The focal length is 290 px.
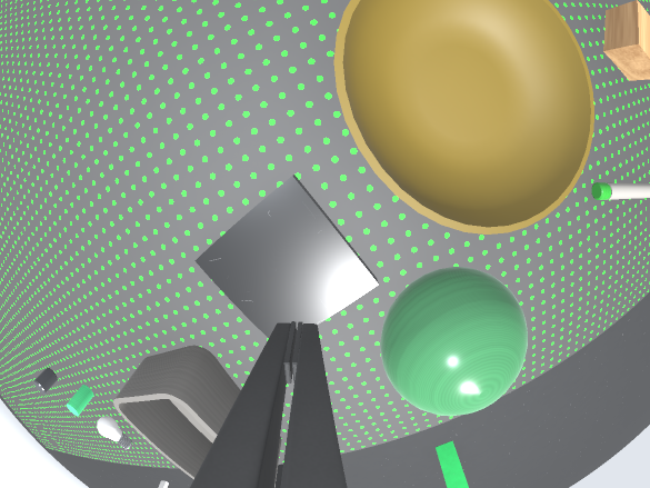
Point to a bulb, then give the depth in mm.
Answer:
(112,431), 184 mm

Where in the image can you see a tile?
(287, 261)

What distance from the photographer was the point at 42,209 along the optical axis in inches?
5.22

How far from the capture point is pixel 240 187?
0.422 ft

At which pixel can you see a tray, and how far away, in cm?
(169, 419), 16.4 cm

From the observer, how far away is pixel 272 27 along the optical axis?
104mm

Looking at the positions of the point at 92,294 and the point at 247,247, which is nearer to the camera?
the point at 247,247

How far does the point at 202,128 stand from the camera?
0.393ft

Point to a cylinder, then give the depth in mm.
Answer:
(46,380), 172 mm

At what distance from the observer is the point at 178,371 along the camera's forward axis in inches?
5.32

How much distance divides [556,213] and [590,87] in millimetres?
75

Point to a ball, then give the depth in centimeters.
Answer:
(453,341), 8.6 centimeters

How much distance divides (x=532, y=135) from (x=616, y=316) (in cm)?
19.3

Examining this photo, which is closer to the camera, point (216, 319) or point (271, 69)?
point (271, 69)

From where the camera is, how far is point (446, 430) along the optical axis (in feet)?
3.51

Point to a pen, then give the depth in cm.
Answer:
(625, 190), 11.0 cm

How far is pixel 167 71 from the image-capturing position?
0.11 m

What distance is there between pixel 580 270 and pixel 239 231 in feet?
0.69

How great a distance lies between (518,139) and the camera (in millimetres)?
111

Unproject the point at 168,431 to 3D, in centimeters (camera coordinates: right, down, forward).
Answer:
(-11.4, 13.5, 15.6)

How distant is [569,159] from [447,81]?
2.65 inches

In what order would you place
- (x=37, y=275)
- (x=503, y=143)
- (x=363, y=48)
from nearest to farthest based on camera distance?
(x=363, y=48) < (x=503, y=143) < (x=37, y=275)

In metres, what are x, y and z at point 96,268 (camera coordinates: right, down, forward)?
(-0.147, 0.016, 0.145)
